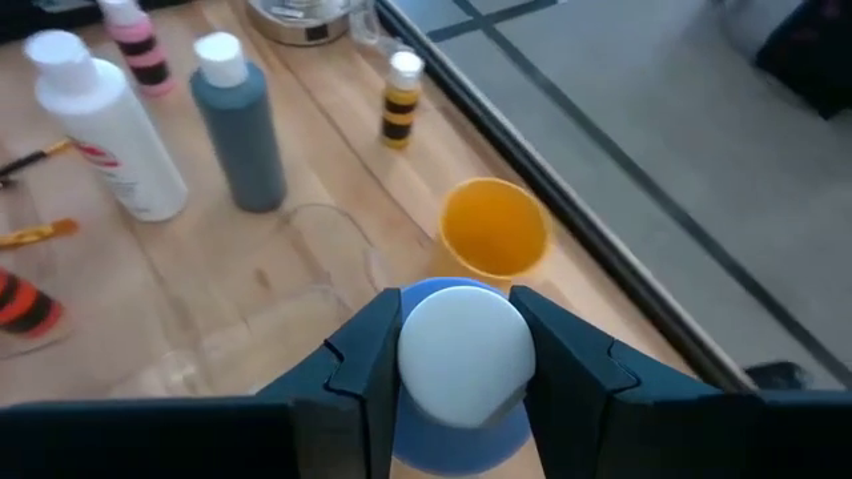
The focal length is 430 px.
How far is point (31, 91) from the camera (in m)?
0.419
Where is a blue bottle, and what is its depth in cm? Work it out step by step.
Position in the image: (229, 81)
Endpoints: (208, 130), (269, 115)
Size in the image = √((269 - 208)² + (130 - 115)²) = 63 px
True size ≈ 4.4 cm
Distance from the camera = focal length × true size / size in the image = 430 × 4.4 / 63 = 30.0 cm
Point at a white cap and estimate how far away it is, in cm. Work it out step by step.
Position in the image: (217, 47)
Endpoints: (212, 33), (230, 87)
Size in the image = √((230 - 212)² + (87 - 33)²) = 57 px
True size ≈ 3.4 cm
Distance from the camera = focal length × true size / size in the image = 430 × 3.4 / 57 = 25.6 cm
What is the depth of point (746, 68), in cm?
216.4
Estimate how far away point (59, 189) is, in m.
0.375
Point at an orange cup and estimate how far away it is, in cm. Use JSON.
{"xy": [495, 224], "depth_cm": 34.9}
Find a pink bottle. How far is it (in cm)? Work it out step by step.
Position in the image: (125, 19)
Endpoints: (122, 51), (154, 35)
Size in the image = √((154 - 122)² + (51 - 35)²) = 36 px
True size ≈ 3.2 cm
Distance from the camera = focal length × true size / size in the image = 430 × 3.2 / 36 = 38.2 cm
